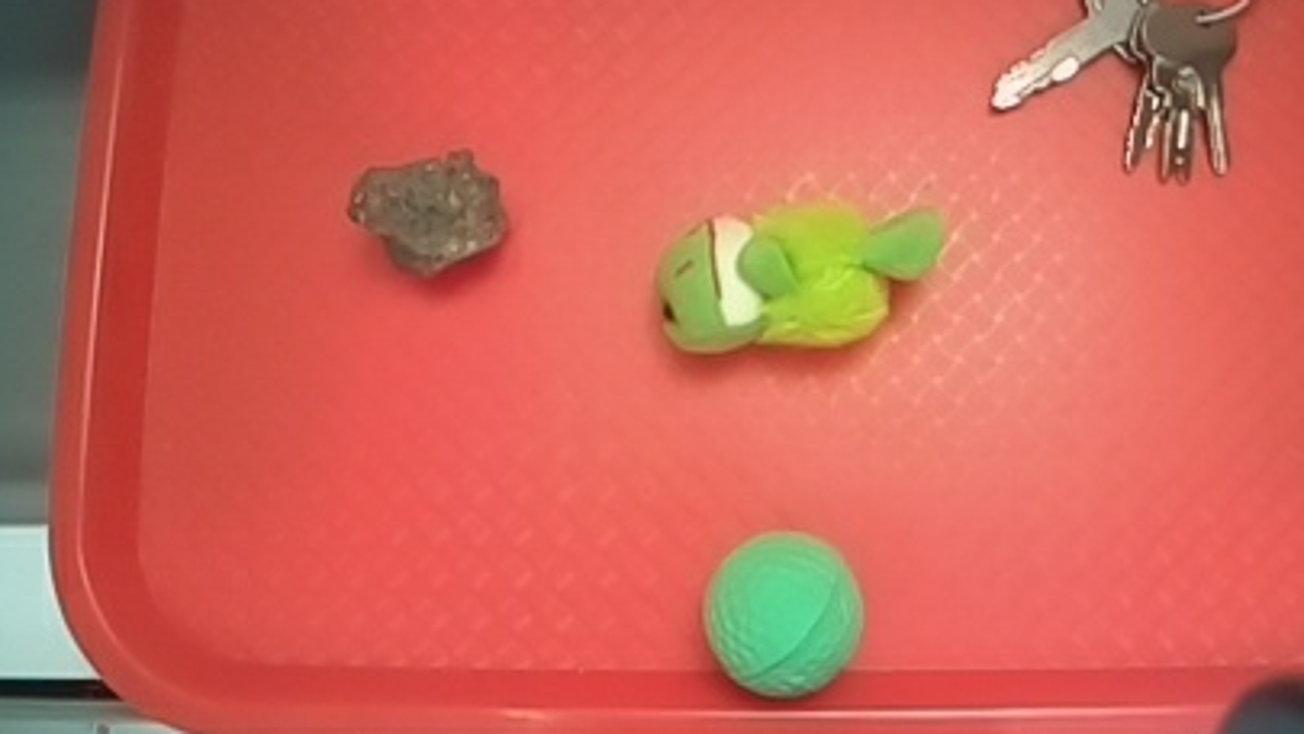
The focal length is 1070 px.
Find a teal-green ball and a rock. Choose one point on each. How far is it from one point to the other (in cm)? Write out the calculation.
Teal-green ball: at (780, 613), depth ≈ 25.7 cm
Rock: at (426, 210), depth ≈ 27.3 cm
Difference in the image plane ≈ 13.7 cm
Depth difference = 27.3 − 25.7 = 1.6 cm
Straight-line distance = √(difference in the image plane² + depth difference²) = √(13.7² + 1.6²) = 13.8 cm
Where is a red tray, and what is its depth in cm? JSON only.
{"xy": [194, 587], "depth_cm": 28.0}
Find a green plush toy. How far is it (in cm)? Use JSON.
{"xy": [787, 275], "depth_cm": 26.3}
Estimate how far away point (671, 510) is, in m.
0.288
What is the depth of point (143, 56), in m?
0.290
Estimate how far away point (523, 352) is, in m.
0.292
